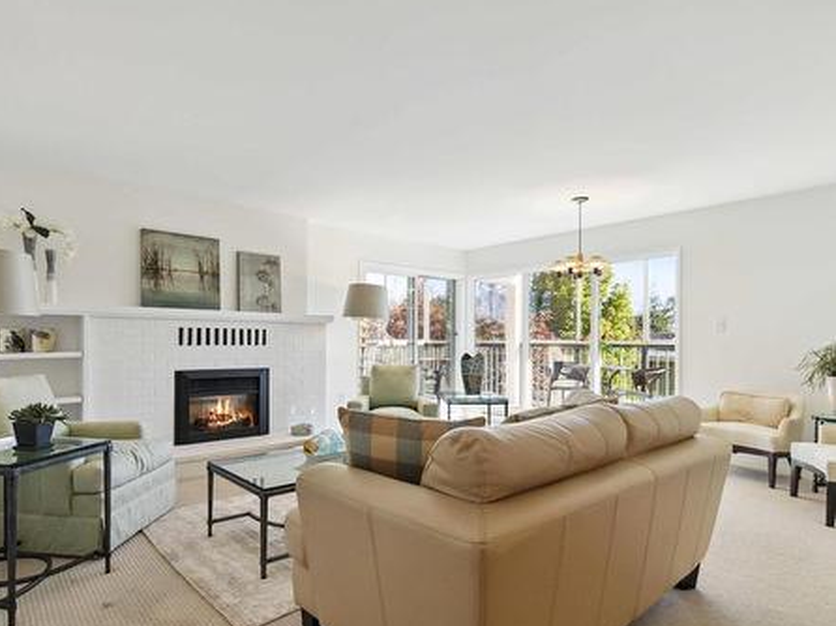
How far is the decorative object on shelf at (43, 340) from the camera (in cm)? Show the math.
Endpoints: (30, 339), (56, 339)
Real size ≈ 19.5 cm
Size in pixels = 56 - 30 = 26 px
Focal length ≈ 520 px
Distance = focal length * real size / size in pixels = 520 * 19.5 / 26 = 390.0 cm
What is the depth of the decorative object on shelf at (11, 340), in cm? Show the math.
Endpoints: (0, 340), (27, 340)
Real size ≈ 20.6 cm
Size in pixels = 27 - 0 = 27 px
Distance = focal length * real size / size in pixels = 520 * 20.6 / 27 = 396.7 cm
